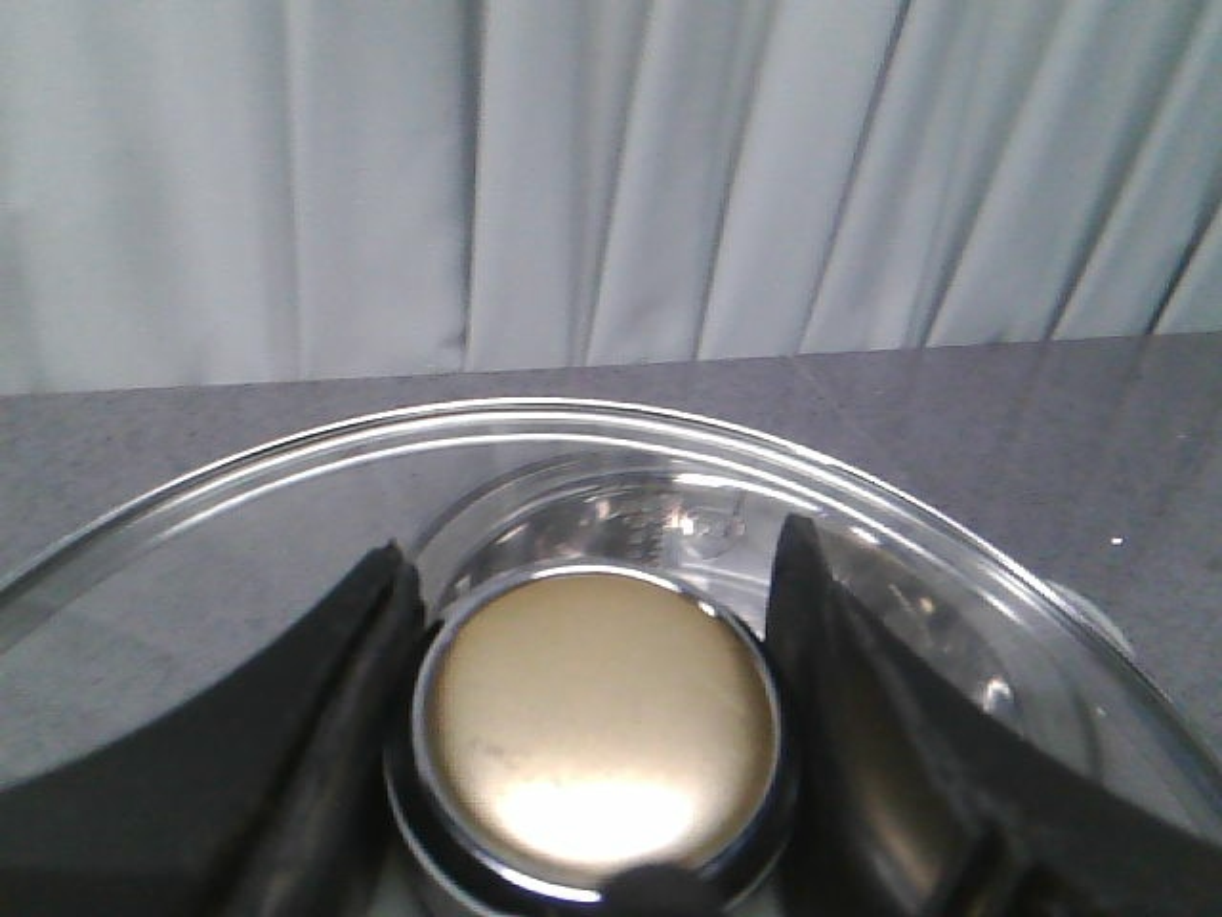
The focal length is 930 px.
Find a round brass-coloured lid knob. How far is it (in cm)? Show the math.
Position in the image: (600, 725)
Edges: (424, 761), (772, 690)
Apparent size = sqrt((772 - 424)**2 + (761 - 690)**2) = 355 px
Physical size ~ 3.7 cm
Depth = focal length * physical size / apparent size = 930 * 3.7 / 355 = 9.7 cm
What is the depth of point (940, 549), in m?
0.195
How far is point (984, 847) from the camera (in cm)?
6.8
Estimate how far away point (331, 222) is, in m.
0.614
